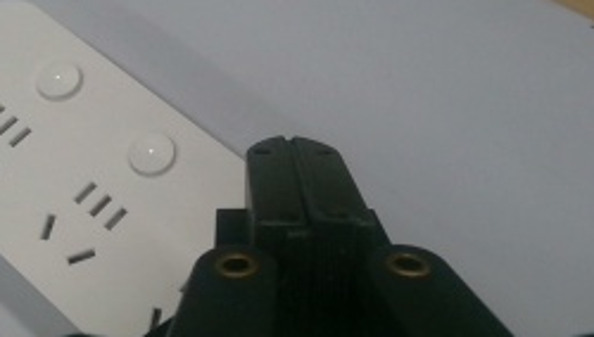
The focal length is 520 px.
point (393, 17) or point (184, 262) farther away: Point (393, 17).
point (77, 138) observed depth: 153 mm.
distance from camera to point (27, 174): 146 mm.
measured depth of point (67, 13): 209 mm.
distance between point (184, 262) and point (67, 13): 132 mm.
